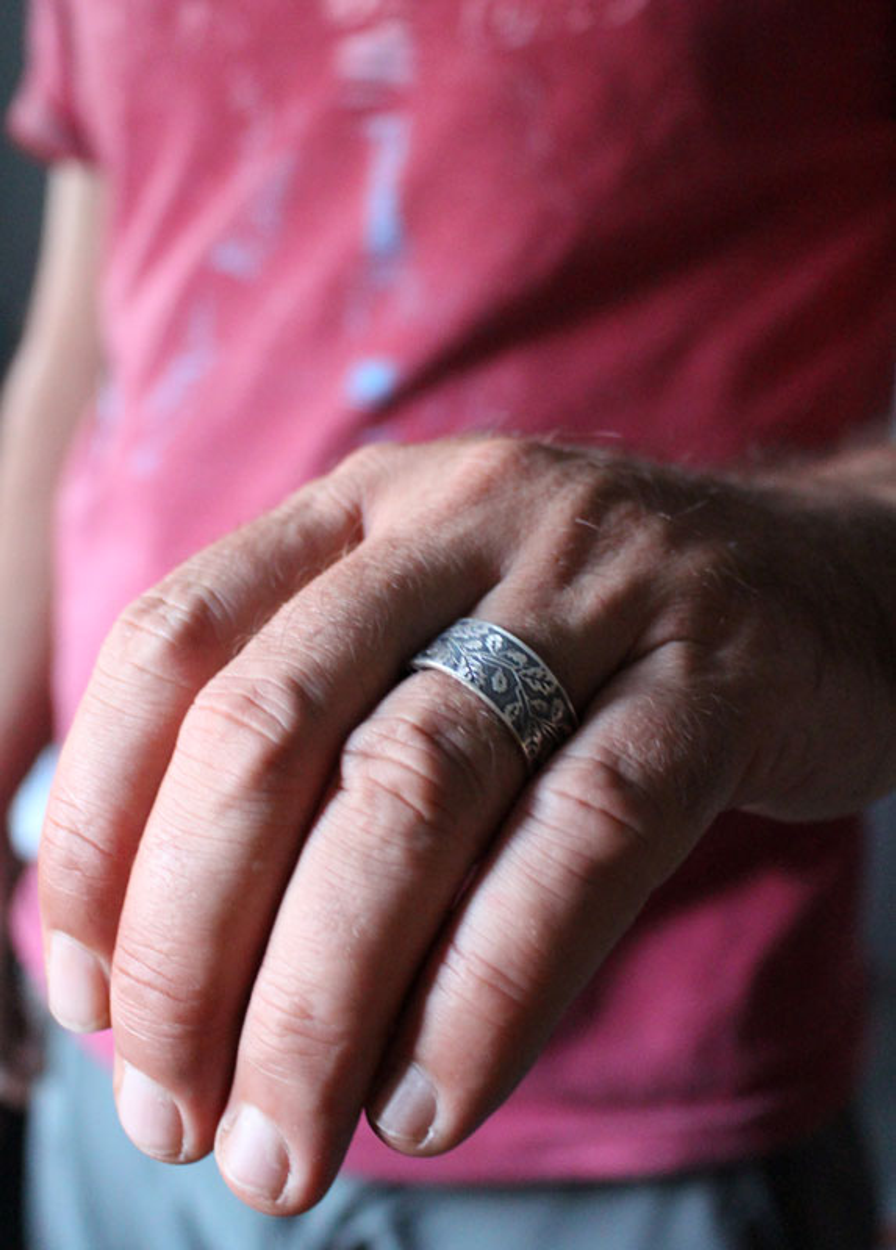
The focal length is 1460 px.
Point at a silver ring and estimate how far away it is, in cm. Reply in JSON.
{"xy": [505, 683], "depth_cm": 17.6}
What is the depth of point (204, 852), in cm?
17.2
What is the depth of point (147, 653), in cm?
18.7
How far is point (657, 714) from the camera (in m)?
0.181
